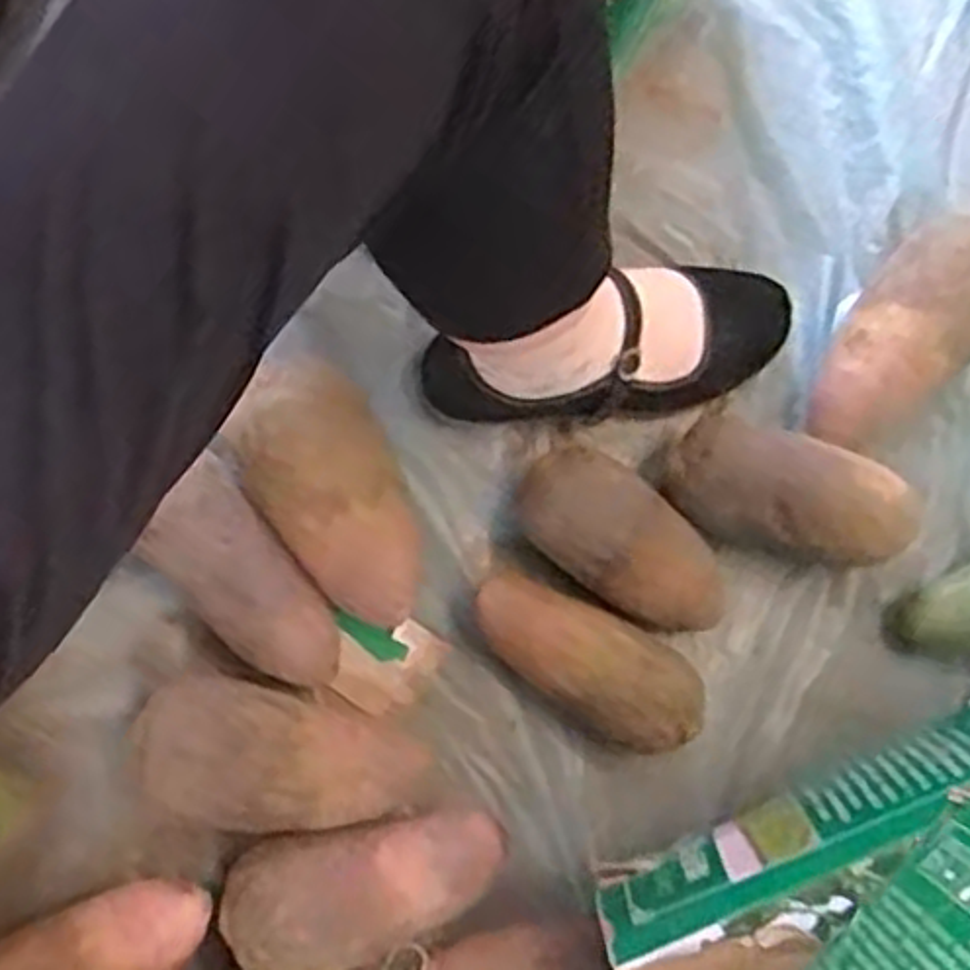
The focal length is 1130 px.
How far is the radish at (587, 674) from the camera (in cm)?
68.8
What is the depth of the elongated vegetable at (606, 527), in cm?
69.2
